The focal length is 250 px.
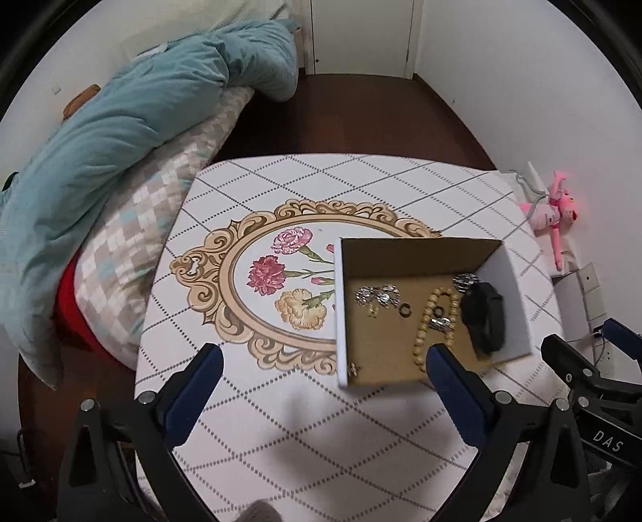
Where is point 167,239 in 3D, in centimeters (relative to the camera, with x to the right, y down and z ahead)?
(-23.6, -5.0, 31.6)

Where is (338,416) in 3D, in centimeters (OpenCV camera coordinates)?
(1.4, 13.3, 20.0)

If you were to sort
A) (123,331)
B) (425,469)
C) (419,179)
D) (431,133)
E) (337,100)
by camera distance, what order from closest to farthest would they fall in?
(425,469)
(123,331)
(419,179)
(431,133)
(337,100)

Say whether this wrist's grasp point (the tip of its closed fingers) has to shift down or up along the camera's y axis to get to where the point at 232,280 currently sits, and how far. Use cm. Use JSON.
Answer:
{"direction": "up", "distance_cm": 2.6}

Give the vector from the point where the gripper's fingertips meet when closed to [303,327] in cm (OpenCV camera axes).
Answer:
(-2.0, 1.9, 10.9)

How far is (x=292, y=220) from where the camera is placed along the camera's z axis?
0.300 metres

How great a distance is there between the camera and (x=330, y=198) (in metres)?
0.315

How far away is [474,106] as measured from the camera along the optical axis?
3.002ft

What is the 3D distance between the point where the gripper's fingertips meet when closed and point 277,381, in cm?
11.8

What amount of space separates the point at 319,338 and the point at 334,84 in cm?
191.3

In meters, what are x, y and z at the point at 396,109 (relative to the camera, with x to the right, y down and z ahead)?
(0.459, -1.028, 1.257)

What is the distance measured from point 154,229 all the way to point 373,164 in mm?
350

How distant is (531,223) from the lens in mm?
551

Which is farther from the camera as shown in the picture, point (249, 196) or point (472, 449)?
point (249, 196)

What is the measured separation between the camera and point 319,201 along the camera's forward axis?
313 millimetres

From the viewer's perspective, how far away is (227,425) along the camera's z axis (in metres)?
0.194

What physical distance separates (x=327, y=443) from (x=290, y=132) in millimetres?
1301

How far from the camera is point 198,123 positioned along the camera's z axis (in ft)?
1.359

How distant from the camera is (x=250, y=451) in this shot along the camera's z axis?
0.183 meters

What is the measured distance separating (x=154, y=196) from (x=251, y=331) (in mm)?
278

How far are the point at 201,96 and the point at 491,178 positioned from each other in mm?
573

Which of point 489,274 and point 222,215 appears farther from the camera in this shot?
point 222,215

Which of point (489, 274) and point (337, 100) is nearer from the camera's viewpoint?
point (489, 274)

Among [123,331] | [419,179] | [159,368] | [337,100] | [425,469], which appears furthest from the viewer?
[337,100]

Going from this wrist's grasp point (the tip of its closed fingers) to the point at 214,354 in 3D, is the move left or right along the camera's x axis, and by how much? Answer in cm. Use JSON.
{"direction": "left", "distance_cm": 4.8}

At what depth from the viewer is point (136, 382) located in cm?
20.6

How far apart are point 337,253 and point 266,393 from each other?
5.78 inches
